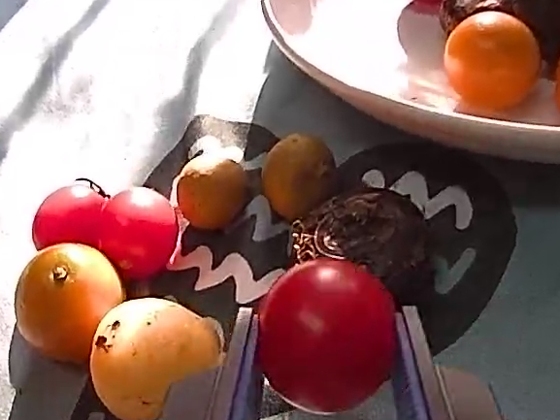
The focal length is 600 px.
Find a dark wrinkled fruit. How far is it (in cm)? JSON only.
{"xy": [365, 238], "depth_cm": 17.4}
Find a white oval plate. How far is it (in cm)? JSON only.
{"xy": [341, 29], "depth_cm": 27.4}
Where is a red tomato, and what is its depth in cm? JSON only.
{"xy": [328, 335], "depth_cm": 10.8}
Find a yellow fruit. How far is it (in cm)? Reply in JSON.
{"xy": [151, 354], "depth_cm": 14.3}
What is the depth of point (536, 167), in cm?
20.3
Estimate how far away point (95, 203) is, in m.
0.205
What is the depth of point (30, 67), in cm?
32.7
